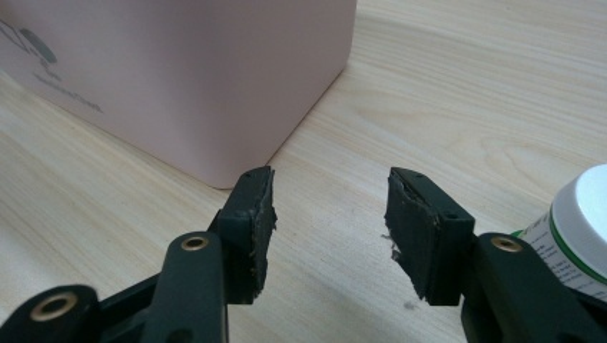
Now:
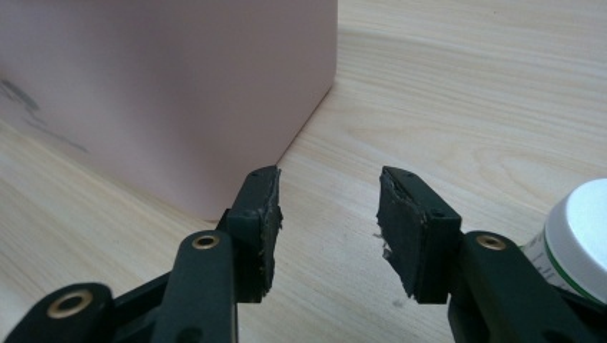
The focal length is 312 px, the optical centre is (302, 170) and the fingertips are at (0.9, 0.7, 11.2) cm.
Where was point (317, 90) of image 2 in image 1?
[328, 74]
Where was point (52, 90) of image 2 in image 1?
[76, 41]
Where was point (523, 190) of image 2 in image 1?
[526, 180]
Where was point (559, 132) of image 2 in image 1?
[563, 127]
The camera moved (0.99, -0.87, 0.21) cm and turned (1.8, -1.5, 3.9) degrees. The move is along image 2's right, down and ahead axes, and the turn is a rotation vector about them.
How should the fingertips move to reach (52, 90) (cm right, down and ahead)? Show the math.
Same point in image 1: (76, 41)
Lens distortion: small
Corrected for the turn = (76, 41) rotated by (-1.8, 1.5, -3.9) degrees = (83, 69)
Shift in x = 83 - 52 = 31 px
Pixels from centre = 83 - 302 = -219 px
Depth = (focal length * move right - pixels from centre * move ahead) / shift = (312 * 0.99 - (-219) * 0.21) / 31 = (308.88 - (-45.99)) / 31 = 354.87 / 31 = 11.4 cm
Right of the camera = (x - centre x) * depth / focal length = (52 - 302) * 11.4 / 312 = -9.1 cm
Down from the camera = (y - centre y) * depth / focal length = (90 - 170) * 11.4 / 312 = -2.9 cm
Offset = (right, down, depth) - fingertips = (-9.1, -2.9, 11.4) - (0.9, 0.7, 11.2) = (-10.0, -3.6, 0.2) cm
If I closed now, would that point be between the fingertips? no
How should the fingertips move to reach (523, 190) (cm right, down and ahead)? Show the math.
Same point in image 1: (526, 180)
Lens distortion: small
Corrected for the turn = (526, 180) rotated by (-1.8, 1.5, -3.9) degrees = (539, 174)
Shift in x = 539 - 523 = 16 px
Pixels from centre = 539 - 302 = 237 px
Depth = (focal length * move right - pixels from centre * move ahead) / shift = (312 * 0.99 - 237 * 0.21) / 16 = (308.88 - 49.77) / 16 = 259.11 / 16 = 16.2 cm
Right of the camera = (x - centre x) * depth / focal length = (523 - 302) * 16.2 / 312 = 11.5 cm
Down from the camera = (y - centre y) * depth / focal length = (190 - 170) * 16.2 / 312 = 1.0 cm
Offset = (right, down, depth) - fingertips = (11.5, 1.0, 16.2) - (0.9, 0.7, 11.2) = (10.6, 0.3, 5.0) cm
If I closed now, would that point be between the fingertips? no
